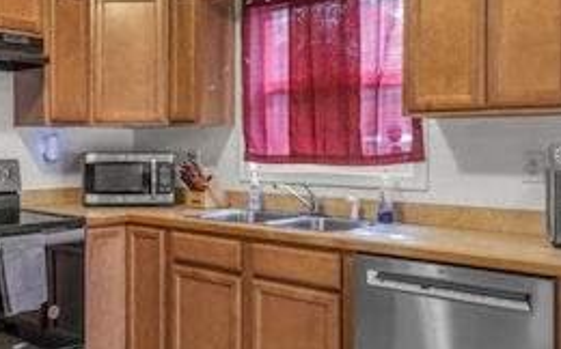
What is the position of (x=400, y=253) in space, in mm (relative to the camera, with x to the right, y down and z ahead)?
(409, 284, 2555)

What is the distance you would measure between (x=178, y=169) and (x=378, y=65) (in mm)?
1283

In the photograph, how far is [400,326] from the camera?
256 centimetres

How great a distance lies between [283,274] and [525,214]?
3.35ft

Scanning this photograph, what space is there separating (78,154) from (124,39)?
815mm

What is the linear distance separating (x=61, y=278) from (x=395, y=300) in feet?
5.11

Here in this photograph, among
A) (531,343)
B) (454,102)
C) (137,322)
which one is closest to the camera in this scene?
(531,343)

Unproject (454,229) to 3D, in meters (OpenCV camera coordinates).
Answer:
(0.72, 0.24, 3.13)

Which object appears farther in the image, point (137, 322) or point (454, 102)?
point (137, 322)

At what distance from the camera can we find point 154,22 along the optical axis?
12.2 ft

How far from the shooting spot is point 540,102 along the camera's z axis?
2.65 meters

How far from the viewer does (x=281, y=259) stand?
9.40 feet

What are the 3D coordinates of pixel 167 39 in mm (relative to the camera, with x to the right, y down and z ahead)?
(-678, -804, 3747)

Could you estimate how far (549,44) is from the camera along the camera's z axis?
2628 millimetres

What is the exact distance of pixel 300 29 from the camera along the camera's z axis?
3.64m

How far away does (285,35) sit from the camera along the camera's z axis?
372cm

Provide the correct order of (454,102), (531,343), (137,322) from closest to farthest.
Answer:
(531,343) → (454,102) → (137,322)

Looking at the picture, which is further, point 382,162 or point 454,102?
point 382,162

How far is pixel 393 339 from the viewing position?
2.57 m

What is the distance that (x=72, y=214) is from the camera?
3219 millimetres

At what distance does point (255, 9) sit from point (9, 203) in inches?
71.8

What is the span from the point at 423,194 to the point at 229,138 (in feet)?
3.95

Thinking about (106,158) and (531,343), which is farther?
(106,158)
